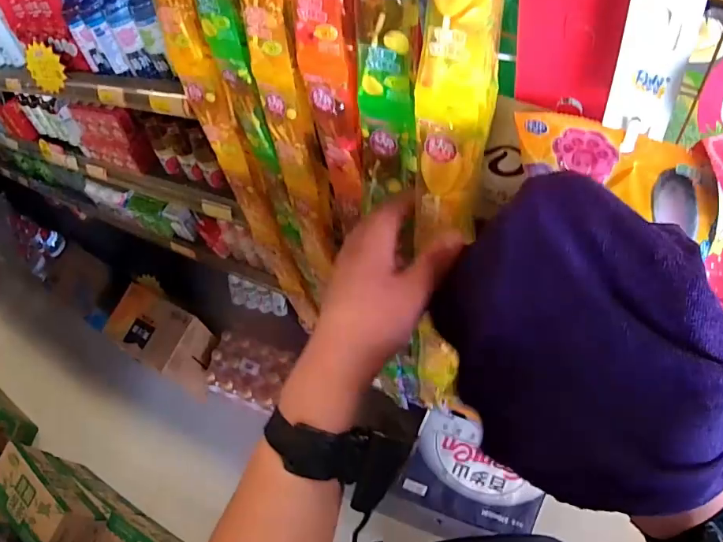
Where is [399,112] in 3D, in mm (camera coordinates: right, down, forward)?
(26, -111, 325)

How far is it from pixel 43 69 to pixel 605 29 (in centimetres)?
101.8

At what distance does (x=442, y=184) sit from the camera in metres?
0.319

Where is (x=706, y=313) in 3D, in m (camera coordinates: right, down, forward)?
(0.141, 0.018, 0.161)

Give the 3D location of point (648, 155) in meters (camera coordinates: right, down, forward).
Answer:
(0.177, -0.073, 0.257)

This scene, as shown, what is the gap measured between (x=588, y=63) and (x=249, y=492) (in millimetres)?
367

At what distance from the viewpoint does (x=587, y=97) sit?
0.926 feet

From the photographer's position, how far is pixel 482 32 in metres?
0.226

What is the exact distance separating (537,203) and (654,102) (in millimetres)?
107

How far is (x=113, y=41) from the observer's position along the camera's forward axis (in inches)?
24.29

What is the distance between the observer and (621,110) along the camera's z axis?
248 millimetres

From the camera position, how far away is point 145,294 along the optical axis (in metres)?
1.430

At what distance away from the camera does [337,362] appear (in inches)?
12.22

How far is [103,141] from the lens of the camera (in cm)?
96.7

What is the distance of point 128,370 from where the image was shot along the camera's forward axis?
141.0cm
